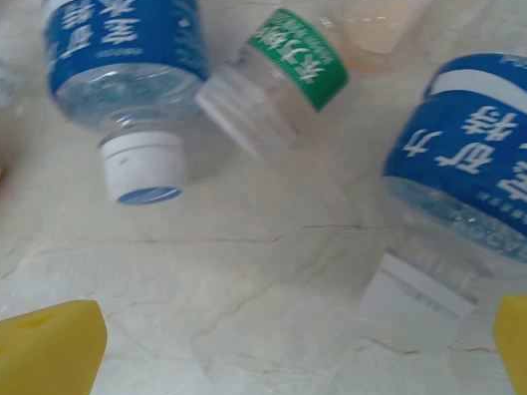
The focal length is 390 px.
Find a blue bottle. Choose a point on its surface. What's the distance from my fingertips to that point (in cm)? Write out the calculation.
Where the fingertips would meet: at (297, 317), depth ≈ 9.3 cm
Blue bottle: at (127, 46), depth ≈ 13.8 cm
Ahead = object depth - fingertip depth = 13.8 - 9.3 = 4.5 cm
Right of the fingertips ≈ -6.0 cm
Down from the fingertips ≈ -7.9 cm
Total distance = √(ahead² + right² + down²) = √(4.5² + (-6.0)² + (-7.9)²) = 10.9 cm
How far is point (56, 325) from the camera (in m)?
0.077
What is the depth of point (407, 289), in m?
0.120
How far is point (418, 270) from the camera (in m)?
0.119
